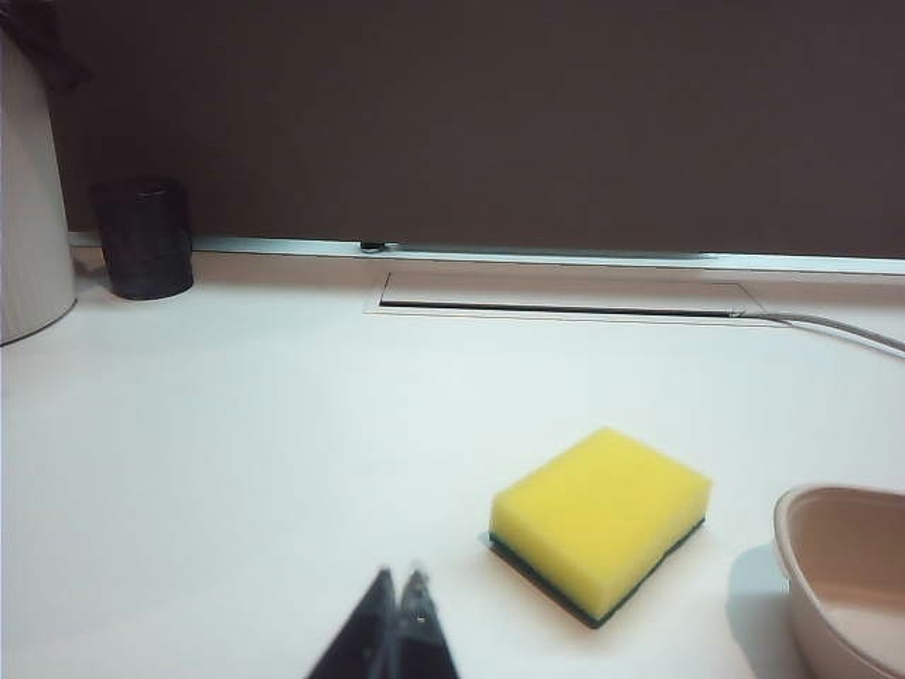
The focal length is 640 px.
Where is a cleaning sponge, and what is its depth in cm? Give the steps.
Position in the image: (591, 519)
Endpoints: (548, 463), (655, 568)
Apparent size = √((655 - 548)² + (568 - 463)²) = 150 px
Actual size ≈ 7.2 cm
Distance = focal length · actual size / apparent size = 640 · 7.2 / 150 = 30.7 cm
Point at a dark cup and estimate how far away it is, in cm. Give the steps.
Position in the image: (143, 211)
Endpoints: (135, 179), (153, 299)
Apparent size = √((153 - 135)² + (299 - 179)²) = 121 px
Actual size ≈ 11.1 cm
Distance = focal length · actual size / apparent size = 640 · 11.1 / 121 = 58.7 cm
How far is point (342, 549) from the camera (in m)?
0.328
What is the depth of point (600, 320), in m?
0.596
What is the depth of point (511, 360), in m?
0.519
